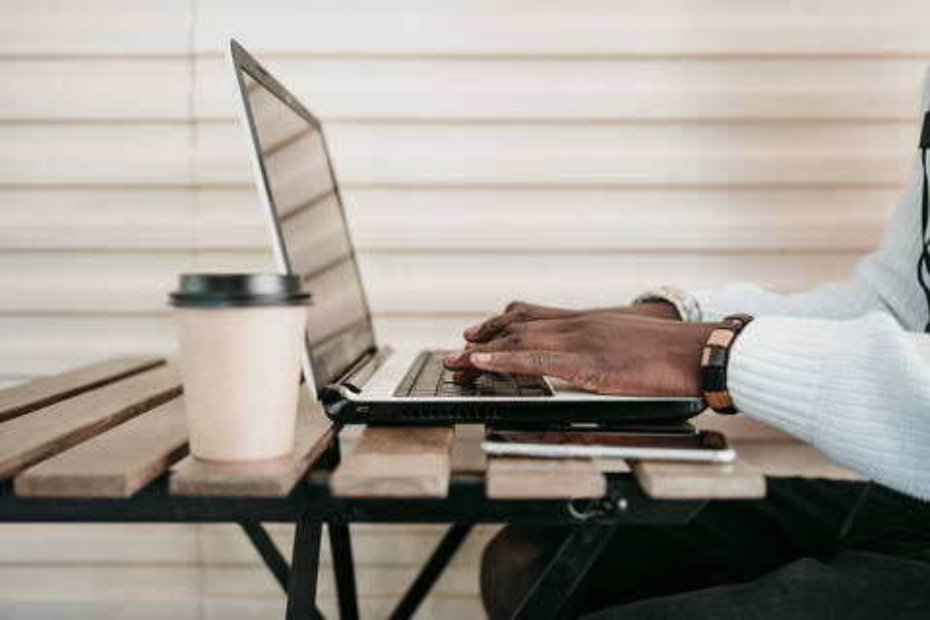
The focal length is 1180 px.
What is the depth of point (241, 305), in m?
0.67
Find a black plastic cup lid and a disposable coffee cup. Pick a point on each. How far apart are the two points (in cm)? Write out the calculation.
Black plastic cup lid: at (239, 291), depth ≈ 67.3 cm
Disposable coffee cup: at (241, 363), depth ≈ 68.1 cm
Difference across the image ≈ 4.1 cm
Depth difference = 68.1 - 67.3 = 0.8 cm
Straight-line distance = √(difference across the image² + depth difference²) = √(4.1² + 0.8²) = 4.2 cm
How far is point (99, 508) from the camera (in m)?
0.71
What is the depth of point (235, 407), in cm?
69.1
